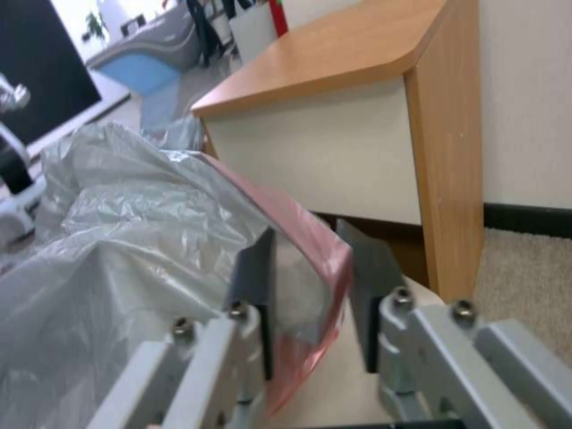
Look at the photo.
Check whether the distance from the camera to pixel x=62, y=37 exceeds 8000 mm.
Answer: no
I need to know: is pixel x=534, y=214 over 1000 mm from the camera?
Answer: no
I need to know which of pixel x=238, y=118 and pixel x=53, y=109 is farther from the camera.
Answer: pixel x=53, y=109
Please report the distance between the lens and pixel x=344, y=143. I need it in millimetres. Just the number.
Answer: 399
